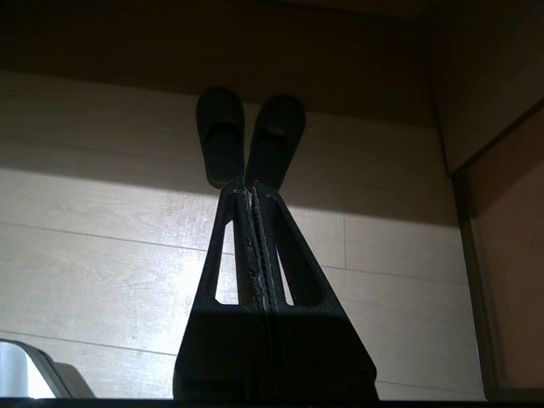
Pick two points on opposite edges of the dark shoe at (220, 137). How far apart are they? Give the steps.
Physical size ≈ 9.6 cm
Endpoints: (200, 140), (243, 134)
Size in the image = √((243 − 200)² + (140 − 134)²) = 43 px
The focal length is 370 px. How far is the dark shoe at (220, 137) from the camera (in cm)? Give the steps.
Depth = focal length × physical size ÷ size in the image = 370 × 9.6 ÷ 43 = 82.6 cm
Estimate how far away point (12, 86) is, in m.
0.855
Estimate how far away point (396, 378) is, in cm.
63.0
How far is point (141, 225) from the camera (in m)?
0.726
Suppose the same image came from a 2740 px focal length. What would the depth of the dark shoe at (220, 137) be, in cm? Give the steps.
Depth = focal length × physical size ÷ size in the image = 2740 × 9.6 ÷ 43 = 611.7 cm
